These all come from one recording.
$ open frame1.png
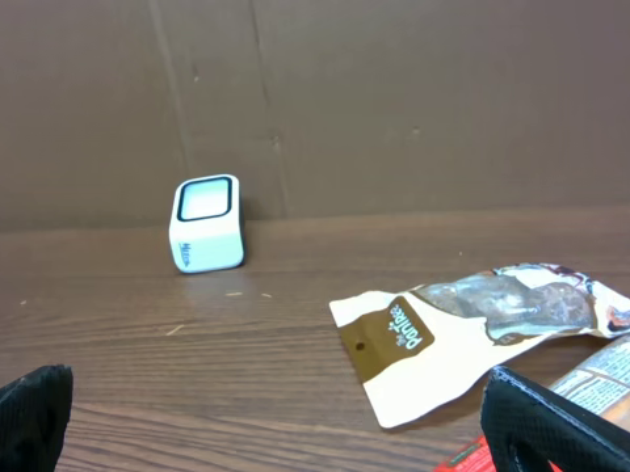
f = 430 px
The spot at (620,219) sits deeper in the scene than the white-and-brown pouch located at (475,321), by 18.2 cm.
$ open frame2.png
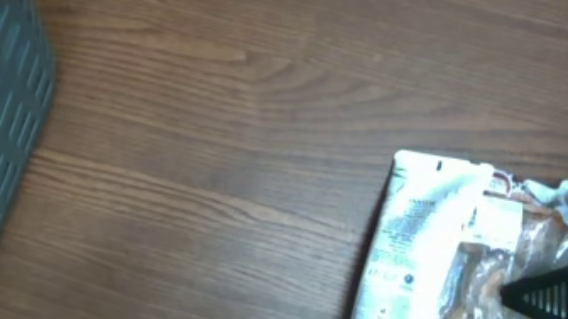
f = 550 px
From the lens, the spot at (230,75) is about 46.5 cm away.
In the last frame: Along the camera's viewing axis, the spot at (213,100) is 45.8 cm out.
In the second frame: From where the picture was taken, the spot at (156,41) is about 46.5 cm away.
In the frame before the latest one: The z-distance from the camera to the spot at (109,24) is 58.4 cm.
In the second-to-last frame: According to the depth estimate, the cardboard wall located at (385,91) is 56.6 cm from the camera.
